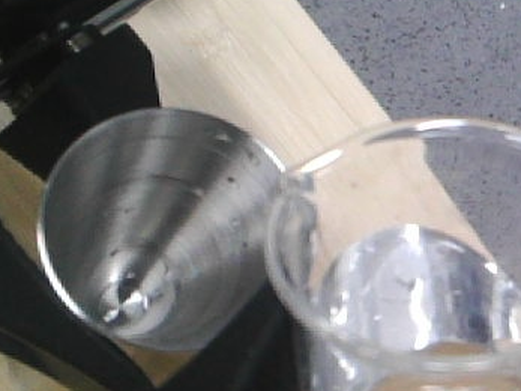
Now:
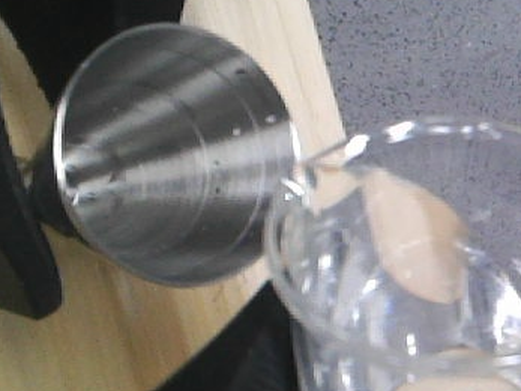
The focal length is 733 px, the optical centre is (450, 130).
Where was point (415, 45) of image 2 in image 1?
[448, 30]
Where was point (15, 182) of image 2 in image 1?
[64, 310]
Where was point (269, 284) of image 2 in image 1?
on the gripper
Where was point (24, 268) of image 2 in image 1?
[109, 380]
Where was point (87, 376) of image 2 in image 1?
out of view
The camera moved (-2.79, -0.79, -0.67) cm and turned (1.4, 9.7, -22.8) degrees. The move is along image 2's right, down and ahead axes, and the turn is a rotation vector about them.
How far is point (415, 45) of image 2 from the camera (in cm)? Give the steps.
Match in image 1: (448, 30)
Lens distortion: small
Without the rotation = (448, 30) rotated by (-1.4, -9.7, 22.8) degrees = (362, 29)
Parallax in x = 362 - 415 = -53 px
Pixels from centre = 362 - 450 = -88 px
Depth = (focal length * move right - pixels from centre * move ahead) / parallax = (733 * (-2.79) - (-88) * (-0.67)) / (-53) = (-2045.07 - 58.96) / (-53) = -2104.03 / (-53) = 39.7 cm
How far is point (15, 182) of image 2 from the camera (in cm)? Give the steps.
Match in image 1: (64, 310)
Lens distortion: too large to triangulate
Depth by eye ~ 13.8 cm
